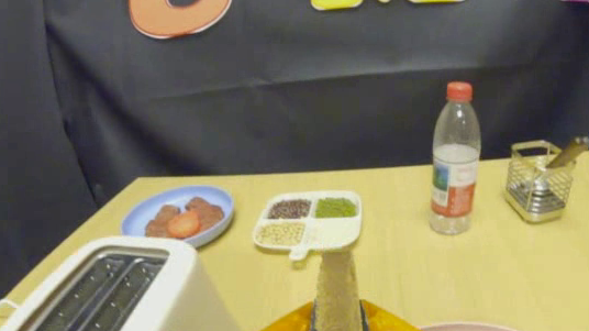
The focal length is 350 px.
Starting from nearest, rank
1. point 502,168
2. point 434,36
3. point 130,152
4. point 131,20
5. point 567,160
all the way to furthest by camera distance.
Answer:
point 567,160
point 502,168
point 434,36
point 131,20
point 130,152

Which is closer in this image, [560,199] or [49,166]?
[560,199]

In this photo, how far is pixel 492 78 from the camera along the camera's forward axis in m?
0.696

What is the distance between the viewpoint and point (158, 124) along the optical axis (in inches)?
33.06

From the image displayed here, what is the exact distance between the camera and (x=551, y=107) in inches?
27.32

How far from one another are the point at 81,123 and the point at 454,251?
949mm

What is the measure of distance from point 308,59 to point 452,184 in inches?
18.59

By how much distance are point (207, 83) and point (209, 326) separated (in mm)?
683

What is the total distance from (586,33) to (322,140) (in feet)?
2.447

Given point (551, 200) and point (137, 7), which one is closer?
point (551, 200)

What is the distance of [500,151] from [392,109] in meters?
0.303

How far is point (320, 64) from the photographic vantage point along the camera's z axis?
749 millimetres

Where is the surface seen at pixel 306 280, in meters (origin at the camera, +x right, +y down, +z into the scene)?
(0.010, 0.164, 0.420)

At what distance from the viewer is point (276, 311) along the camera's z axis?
14.50 inches

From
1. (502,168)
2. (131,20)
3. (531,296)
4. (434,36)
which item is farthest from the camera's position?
(131,20)

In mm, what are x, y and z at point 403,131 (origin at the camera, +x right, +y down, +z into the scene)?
(248, -89, 780)

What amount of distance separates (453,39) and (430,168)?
0.340 metres

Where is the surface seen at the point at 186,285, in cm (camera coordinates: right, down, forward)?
(-7.2, 8.8, 20.8)

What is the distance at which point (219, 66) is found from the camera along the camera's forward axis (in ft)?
2.552

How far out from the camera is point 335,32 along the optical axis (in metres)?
0.721

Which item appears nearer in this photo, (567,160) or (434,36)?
(567,160)

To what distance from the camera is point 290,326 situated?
12.0 centimetres

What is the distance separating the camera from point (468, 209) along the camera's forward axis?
44.4 centimetres
